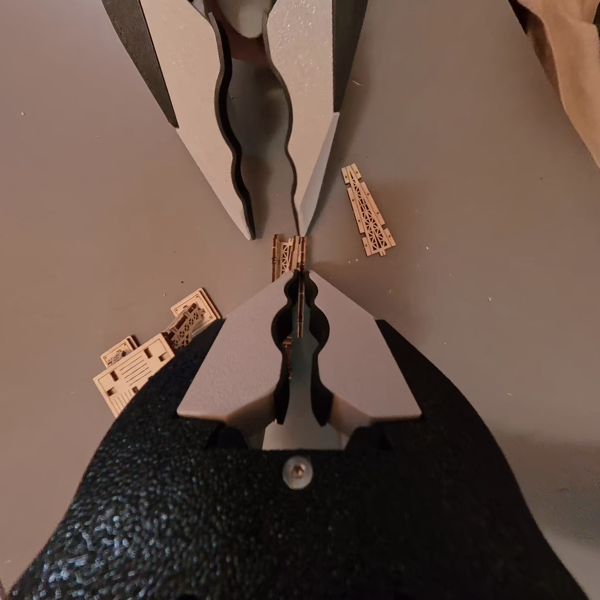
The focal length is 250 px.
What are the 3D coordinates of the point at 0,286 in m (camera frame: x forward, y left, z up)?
(0.179, 0.213, 0.010)

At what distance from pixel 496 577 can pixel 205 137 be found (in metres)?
0.158

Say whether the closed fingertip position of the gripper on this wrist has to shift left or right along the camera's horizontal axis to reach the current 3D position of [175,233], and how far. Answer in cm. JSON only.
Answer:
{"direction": "left", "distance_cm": 8.5}

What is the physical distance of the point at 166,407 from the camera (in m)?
0.066

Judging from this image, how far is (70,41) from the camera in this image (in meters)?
0.178

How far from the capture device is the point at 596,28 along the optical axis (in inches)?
6.75

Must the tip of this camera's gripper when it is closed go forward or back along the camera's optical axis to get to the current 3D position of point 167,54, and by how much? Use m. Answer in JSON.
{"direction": "back", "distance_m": 0.054}

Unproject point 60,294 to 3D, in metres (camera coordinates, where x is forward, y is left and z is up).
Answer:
(0.177, 0.168, 0.004)

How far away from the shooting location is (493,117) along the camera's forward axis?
0.521 feet

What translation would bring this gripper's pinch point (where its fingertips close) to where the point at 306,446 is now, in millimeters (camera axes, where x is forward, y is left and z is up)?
(11, -4, -110)

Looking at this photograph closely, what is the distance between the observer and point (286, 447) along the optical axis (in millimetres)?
165

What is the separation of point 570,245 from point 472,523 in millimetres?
190

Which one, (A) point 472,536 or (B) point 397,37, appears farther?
(B) point 397,37

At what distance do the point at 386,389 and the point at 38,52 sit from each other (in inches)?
12.27

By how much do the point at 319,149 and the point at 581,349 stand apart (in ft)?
0.638

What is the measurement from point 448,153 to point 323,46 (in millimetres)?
106

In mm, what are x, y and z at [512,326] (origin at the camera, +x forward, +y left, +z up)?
(156, -132, -16)

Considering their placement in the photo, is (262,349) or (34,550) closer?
(262,349)

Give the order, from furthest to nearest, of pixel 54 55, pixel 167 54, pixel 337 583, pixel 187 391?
pixel 54 55 → pixel 167 54 → pixel 187 391 → pixel 337 583

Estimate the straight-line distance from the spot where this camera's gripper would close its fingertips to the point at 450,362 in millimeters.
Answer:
109

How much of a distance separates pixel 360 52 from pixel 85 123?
7.66 inches

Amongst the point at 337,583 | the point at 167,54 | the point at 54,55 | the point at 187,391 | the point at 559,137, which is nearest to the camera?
the point at 337,583

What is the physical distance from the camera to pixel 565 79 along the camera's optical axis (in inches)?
7.17

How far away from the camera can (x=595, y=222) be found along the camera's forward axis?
0.154 m

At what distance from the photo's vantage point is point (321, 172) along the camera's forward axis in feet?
0.426

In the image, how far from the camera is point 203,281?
0.559 ft

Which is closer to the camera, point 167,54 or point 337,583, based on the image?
point 337,583
